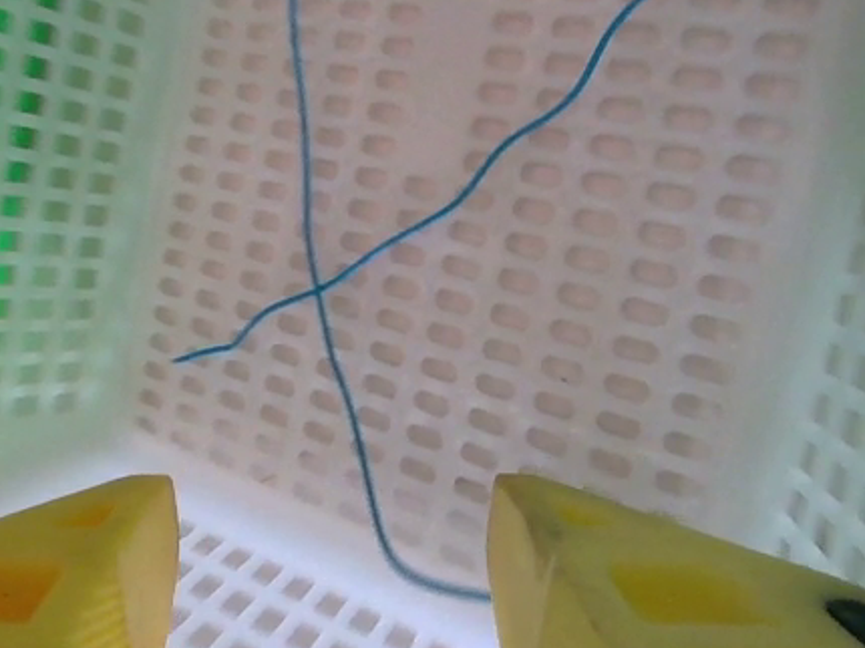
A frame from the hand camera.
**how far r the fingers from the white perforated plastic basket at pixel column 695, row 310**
12.5 centimetres

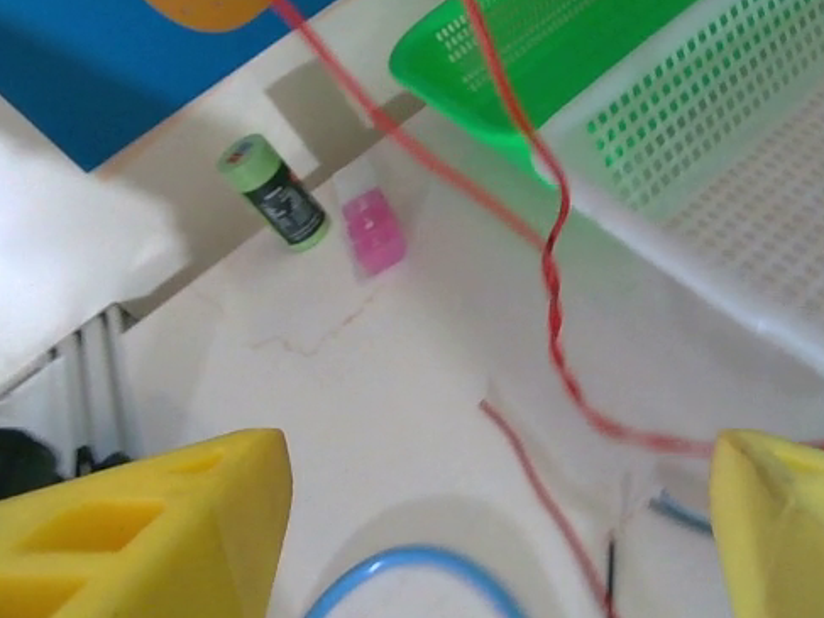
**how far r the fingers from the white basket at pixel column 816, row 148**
43.6 centimetres

